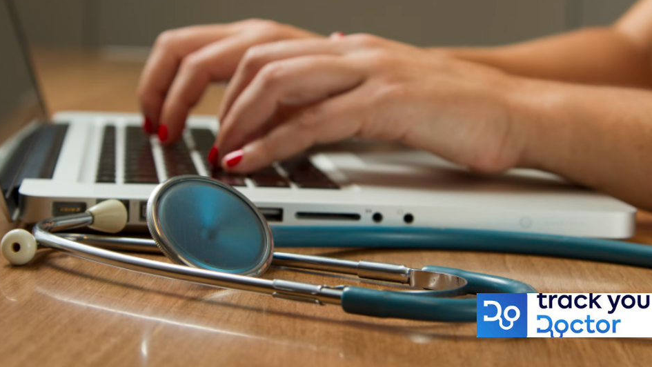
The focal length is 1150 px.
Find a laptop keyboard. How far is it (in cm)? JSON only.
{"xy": [188, 166], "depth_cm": 50.4}
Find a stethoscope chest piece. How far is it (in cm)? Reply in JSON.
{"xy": [209, 226], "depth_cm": 36.8}
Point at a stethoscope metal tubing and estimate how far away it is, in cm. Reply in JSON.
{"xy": [307, 263], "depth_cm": 37.5}
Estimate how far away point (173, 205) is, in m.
0.366
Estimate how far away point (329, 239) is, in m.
0.402
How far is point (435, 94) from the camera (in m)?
0.490
